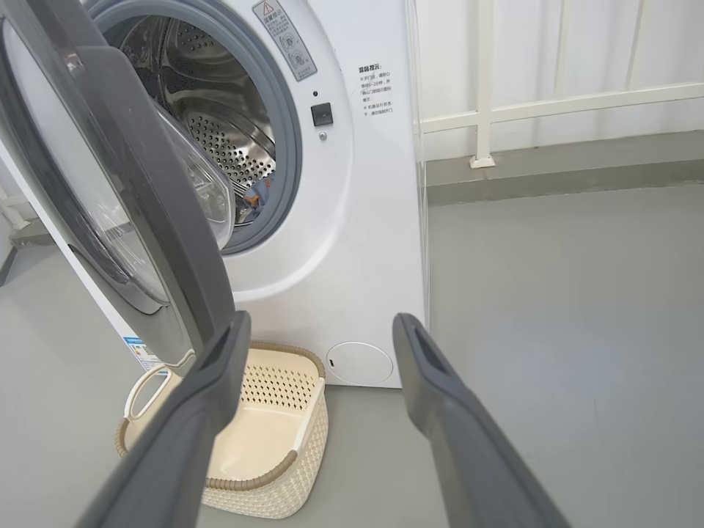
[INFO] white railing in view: yes
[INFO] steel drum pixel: (x=224, y=132)
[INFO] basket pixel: (x=273, y=480)
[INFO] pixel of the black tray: no black tray in this image
